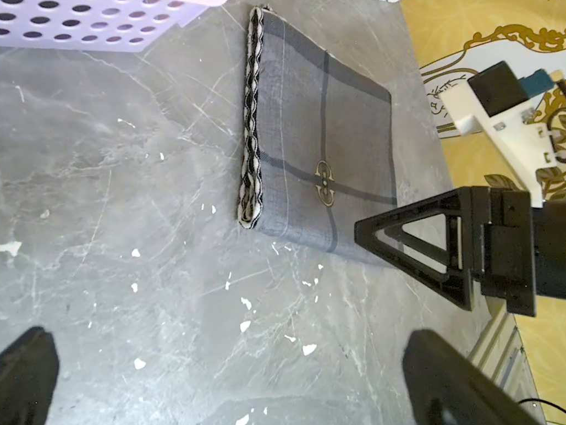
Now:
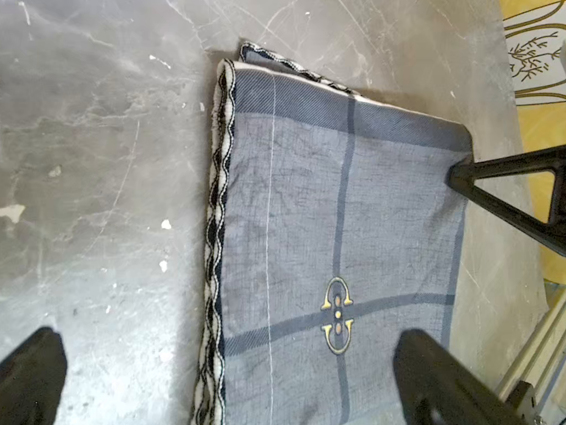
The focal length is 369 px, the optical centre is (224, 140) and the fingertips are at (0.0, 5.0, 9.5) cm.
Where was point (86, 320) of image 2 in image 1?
[72, 334]
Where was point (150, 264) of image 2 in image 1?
[123, 286]
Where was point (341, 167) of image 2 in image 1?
[280, 199]
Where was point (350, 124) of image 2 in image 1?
[283, 168]
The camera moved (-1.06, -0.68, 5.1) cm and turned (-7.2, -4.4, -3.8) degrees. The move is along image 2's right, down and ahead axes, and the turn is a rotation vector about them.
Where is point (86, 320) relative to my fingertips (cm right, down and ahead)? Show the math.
Match in image 1: (72, 334)
Lens distortion: small
Without the rotation = (72, 334) rotated by (7.2, 4.4, 3.8) degrees = (101, 265)
Disparity in y = 265 - 320 = -55 px
Pixels from centre = 265 - 140 = 125 px
Depth = (focal length · move down - pixels from centre · move ahead) / disparity = (369 · (-0.68) - 125 · 5.1) / (-55) = (-250.92 - 637.5) / (-55) = -888.42 / (-55) = 16.2 cm
Right of the camera ≈ -6.1 cm
Down from the camera ≈ 7.4 cm
From the fingertips = (right, down, depth) - fingertips = (-6.1, 7.4, 16.2) - (0.0, 5.0, 9.5) = (-6.1, 2.4, 6.7) cm
Between the fingers? no
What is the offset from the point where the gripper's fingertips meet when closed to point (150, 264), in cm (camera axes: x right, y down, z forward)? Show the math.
Match in image 1: (123, 286)
Lens distortion: small, but non-square pixels can throw off triangulation
Depth by eye ≈ 17.3 cm
Right of the camera ≈ -3.5 cm
Down from the camera ≈ 5.5 cm
From the fingertips = (right, down, depth) - fingertips = (-3.5, 5.5, 17.3) - (0.0, 5.0, 9.5) = (-3.5, 0.5, 7.8) cm
Between the fingers? no
